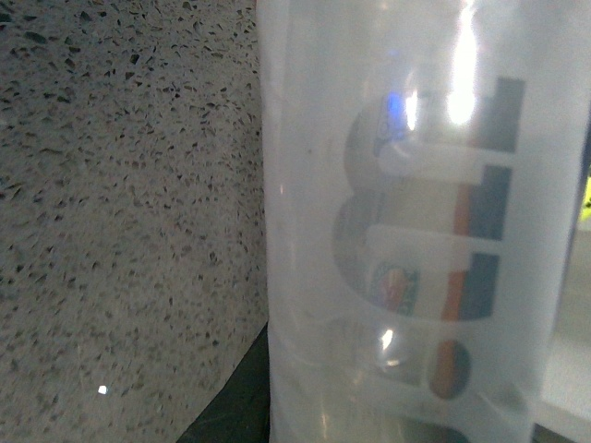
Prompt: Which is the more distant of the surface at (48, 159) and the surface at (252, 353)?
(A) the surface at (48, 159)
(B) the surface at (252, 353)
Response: (A)

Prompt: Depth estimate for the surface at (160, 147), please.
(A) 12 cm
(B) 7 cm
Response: (A)

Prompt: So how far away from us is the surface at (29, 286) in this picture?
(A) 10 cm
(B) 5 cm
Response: (A)

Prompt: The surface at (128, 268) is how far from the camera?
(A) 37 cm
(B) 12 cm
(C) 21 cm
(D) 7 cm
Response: (B)

